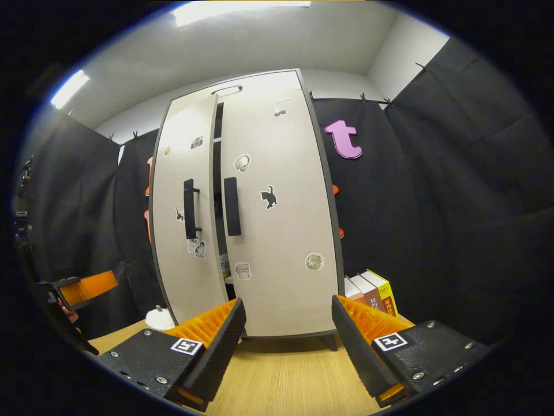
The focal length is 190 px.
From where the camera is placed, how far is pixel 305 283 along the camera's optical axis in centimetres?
39.2

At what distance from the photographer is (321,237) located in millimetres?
403

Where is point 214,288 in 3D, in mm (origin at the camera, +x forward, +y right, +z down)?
(386, -152, 217)

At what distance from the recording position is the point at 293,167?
17.05 inches

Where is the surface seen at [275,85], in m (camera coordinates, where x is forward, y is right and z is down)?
(0.494, -0.010, -0.468)

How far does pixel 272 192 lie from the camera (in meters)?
0.429

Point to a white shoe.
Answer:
(224, 266)

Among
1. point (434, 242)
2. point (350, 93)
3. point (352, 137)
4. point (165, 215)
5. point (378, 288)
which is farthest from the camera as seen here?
point (350, 93)

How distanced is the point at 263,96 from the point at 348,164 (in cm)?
57.5

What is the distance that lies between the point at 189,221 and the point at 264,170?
0.223 meters

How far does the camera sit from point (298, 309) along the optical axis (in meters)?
0.386

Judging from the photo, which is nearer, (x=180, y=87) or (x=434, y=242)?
(x=434, y=242)

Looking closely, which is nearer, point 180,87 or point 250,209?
point 250,209

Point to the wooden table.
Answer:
(283, 375)

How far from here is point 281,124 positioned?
1.499ft

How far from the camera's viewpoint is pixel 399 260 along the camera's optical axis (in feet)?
2.422

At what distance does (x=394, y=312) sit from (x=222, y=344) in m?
0.488

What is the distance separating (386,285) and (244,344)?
525 mm

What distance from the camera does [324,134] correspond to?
90.4 cm
